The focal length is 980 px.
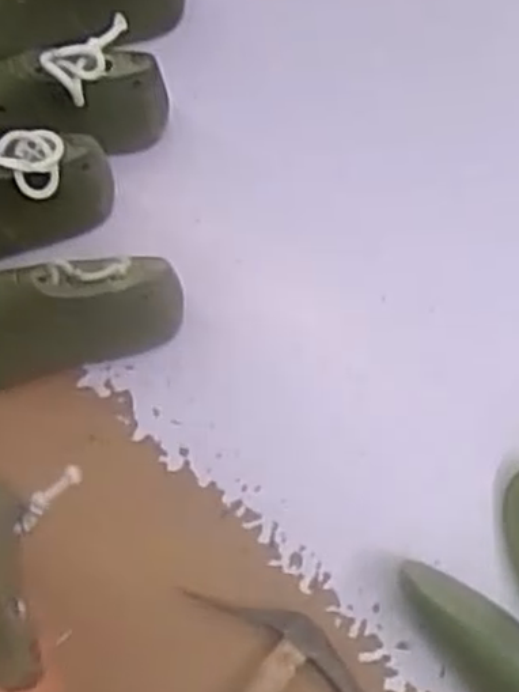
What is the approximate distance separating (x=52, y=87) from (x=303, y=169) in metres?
0.20

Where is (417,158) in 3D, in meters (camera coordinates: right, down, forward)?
(0.123, -0.145, 0.786)

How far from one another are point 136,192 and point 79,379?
150 mm

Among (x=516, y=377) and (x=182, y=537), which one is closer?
(x=182, y=537)

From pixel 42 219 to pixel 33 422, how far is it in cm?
14.0

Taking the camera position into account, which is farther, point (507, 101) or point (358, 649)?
point (507, 101)

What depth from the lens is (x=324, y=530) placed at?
668mm

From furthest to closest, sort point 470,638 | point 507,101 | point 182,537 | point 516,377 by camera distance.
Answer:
1. point 507,101
2. point 516,377
3. point 182,537
4. point 470,638

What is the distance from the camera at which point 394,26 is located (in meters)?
0.81

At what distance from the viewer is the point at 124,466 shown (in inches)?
26.40

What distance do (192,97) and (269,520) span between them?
0.33 metres

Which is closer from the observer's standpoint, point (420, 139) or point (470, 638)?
point (470, 638)

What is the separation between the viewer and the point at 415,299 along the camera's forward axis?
737 mm

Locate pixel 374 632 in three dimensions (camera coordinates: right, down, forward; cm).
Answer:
(7.8, 19.3, 64.7)

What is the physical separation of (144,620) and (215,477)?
0.11m

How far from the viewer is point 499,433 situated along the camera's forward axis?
703mm

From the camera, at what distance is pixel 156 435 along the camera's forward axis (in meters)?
0.68

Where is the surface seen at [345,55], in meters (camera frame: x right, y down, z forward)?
(0.067, -0.227, 0.800)

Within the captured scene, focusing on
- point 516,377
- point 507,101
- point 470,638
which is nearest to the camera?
point 470,638

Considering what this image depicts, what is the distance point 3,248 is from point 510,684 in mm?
440

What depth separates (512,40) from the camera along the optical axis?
0.83 meters

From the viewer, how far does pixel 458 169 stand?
786 millimetres

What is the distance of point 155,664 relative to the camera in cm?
61.7
